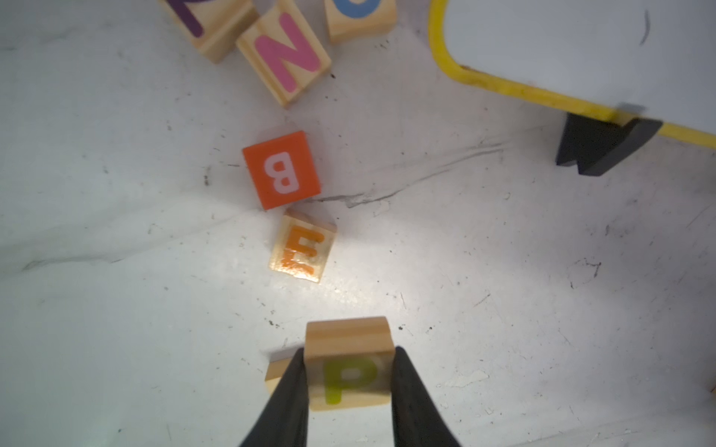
Q: Starting at the block located at 349,351 in the picture, would you move down or up to reach the whiteboard located at 625,54?
A: up
Q: To put the block located at 349,351 where the whiteboard located at 625,54 is, should it go right or left in the photo?
A: right
Q: Would the block located at 349,351 turn out narrow enough for fingers spreading to 1.4 cm? Reply YES or NO.
A: NO
